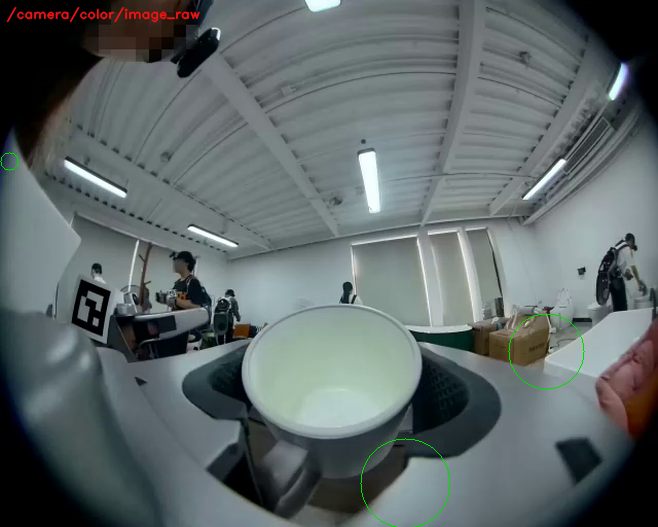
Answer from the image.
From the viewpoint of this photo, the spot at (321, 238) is 13 feet away.
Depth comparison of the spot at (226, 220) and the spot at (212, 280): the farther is the spot at (212, 280).
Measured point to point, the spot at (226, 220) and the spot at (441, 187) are 14 feet apart.
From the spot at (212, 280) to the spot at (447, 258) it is 23 feet.
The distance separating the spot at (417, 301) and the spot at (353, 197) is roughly 9 feet.
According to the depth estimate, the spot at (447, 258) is 11 feet from the camera.
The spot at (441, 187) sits 7 feet from the camera.
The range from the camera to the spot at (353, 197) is 9 feet.
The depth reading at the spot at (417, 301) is 11 feet.
